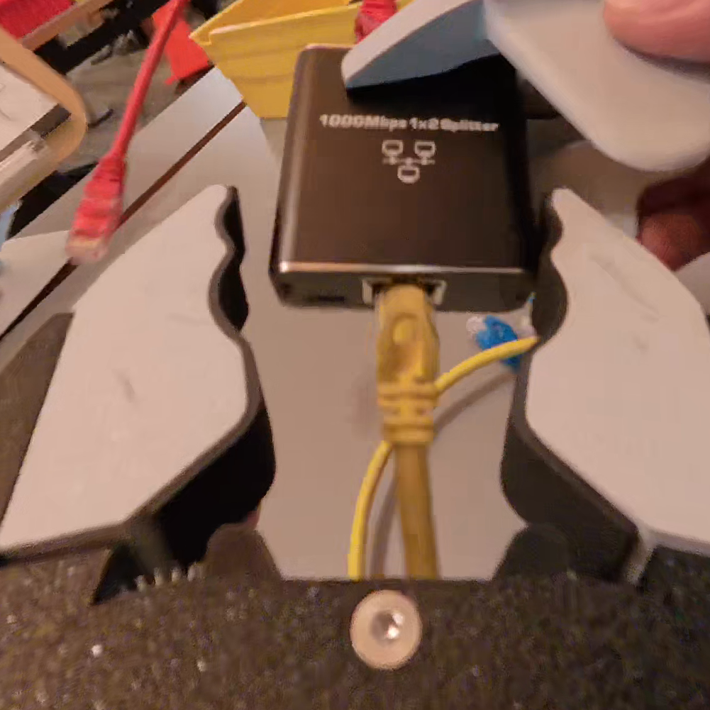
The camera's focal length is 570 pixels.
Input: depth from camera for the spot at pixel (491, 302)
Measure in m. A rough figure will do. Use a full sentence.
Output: From the lens, the spot at pixel (491, 302) is about 0.11 m away.
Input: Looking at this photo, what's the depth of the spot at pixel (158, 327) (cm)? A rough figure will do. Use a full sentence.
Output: The spot at pixel (158, 327) is at a depth of 9 cm.
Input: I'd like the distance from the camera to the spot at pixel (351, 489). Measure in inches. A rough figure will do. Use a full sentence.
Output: From the lens, the spot at pixel (351, 489) is about 10 in away.
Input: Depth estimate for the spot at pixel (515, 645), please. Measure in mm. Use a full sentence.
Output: Looking through the camera, the spot at pixel (515, 645) is about 54 mm away.
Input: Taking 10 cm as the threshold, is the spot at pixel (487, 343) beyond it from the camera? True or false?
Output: true
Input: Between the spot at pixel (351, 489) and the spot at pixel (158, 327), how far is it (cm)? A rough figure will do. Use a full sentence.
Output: Measured point to point, the spot at pixel (158, 327) and the spot at pixel (351, 489) are 18 cm apart.
